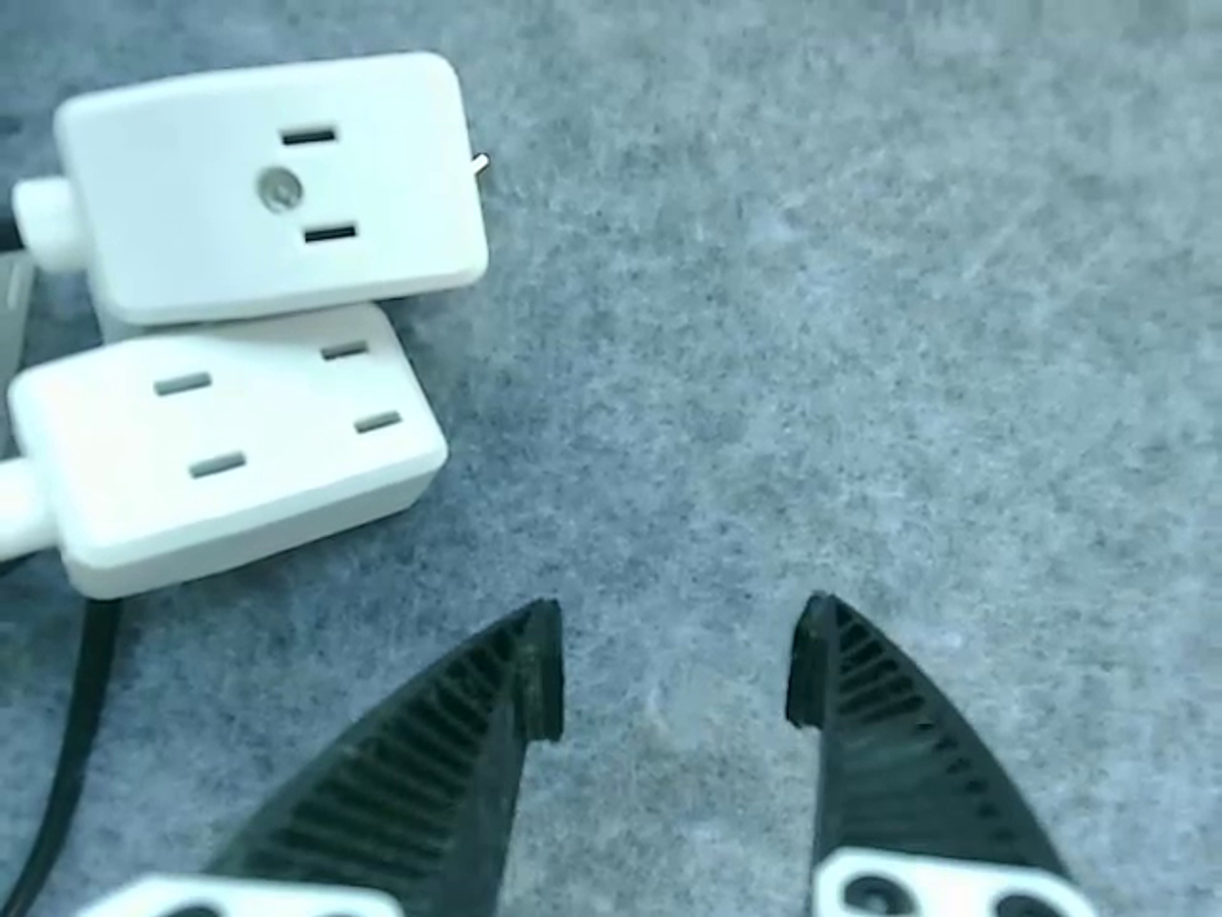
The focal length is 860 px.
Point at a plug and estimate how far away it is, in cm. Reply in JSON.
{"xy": [256, 191], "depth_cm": 11.9}
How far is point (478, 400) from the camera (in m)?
0.163
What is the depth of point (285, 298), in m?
0.124
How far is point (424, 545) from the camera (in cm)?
15.9
